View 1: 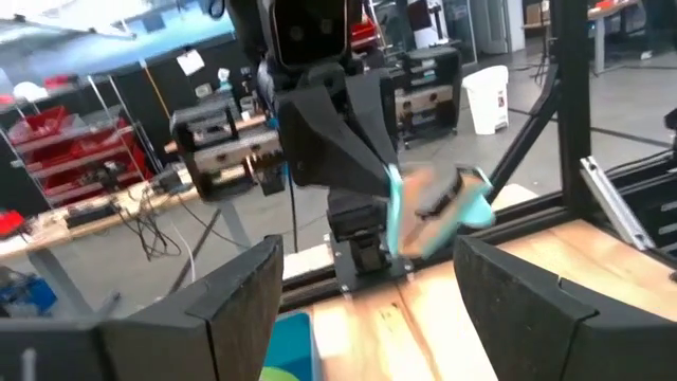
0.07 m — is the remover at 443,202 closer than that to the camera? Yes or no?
no
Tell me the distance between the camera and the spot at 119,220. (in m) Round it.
approximately 1.7 m
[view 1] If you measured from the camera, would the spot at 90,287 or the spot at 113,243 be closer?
the spot at 90,287
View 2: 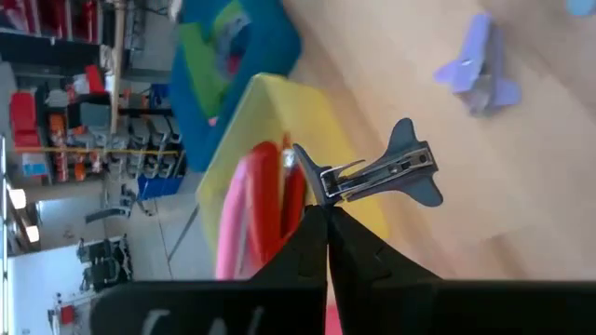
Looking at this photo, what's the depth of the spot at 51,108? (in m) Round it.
approximately 2.2 m
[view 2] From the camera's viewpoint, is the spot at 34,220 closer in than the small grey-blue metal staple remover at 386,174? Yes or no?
no
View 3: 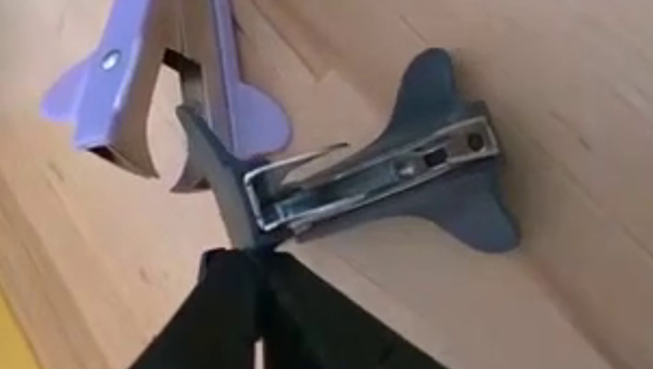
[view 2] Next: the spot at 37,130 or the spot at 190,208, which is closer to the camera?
the spot at 37,130
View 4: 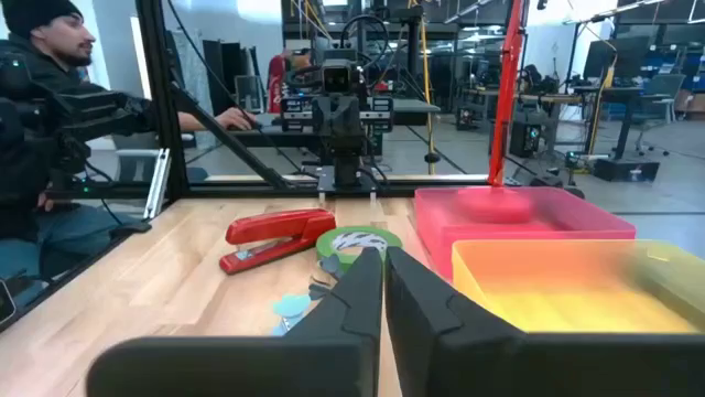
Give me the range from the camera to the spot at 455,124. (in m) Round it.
approximately 6.2 m
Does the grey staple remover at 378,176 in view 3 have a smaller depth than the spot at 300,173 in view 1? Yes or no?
yes
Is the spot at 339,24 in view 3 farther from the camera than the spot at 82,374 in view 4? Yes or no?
no
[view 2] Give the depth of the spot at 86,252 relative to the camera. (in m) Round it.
approximately 4.3 m
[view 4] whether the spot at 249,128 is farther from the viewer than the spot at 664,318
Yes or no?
yes
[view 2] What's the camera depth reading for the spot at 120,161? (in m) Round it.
approximately 2.9 m
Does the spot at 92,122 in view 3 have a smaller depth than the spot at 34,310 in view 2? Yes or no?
yes
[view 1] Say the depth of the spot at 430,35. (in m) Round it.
approximately 3.3 m
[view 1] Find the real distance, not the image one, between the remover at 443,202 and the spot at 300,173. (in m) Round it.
approximately 0.1 m
